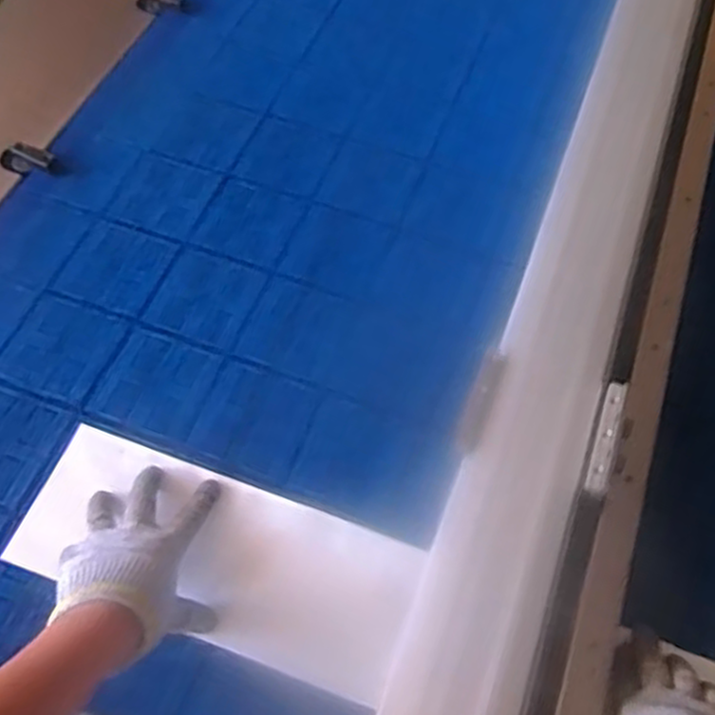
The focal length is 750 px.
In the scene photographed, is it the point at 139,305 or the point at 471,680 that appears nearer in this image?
the point at 471,680

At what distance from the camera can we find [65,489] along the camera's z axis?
0.68m

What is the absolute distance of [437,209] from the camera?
83.1 centimetres

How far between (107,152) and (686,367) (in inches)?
26.10

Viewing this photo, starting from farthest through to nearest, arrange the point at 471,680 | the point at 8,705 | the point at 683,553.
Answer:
the point at 683,553, the point at 471,680, the point at 8,705

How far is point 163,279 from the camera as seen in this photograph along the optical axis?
771 millimetres

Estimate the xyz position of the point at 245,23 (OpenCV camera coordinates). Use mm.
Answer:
(-146, -436, 961)

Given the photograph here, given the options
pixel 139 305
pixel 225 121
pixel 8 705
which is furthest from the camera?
pixel 225 121

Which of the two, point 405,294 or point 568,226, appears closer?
point 568,226

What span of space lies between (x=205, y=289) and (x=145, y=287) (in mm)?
59

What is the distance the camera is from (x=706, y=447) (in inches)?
27.25

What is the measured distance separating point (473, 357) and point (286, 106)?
0.39 metres

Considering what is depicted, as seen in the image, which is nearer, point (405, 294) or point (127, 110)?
point (405, 294)

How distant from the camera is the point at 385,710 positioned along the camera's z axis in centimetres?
50.8

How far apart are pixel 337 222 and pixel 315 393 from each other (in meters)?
0.21

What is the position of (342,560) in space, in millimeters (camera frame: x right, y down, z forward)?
(-12, 175, 673)

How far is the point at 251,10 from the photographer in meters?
0.98

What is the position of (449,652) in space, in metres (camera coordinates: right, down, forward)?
(0.062, 0.196, 0.517)

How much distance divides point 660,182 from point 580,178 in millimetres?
88

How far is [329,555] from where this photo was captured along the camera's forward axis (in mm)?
672

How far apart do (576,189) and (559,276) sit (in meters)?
0.10

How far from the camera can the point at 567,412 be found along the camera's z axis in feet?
1.92

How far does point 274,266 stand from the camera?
2.558 feet
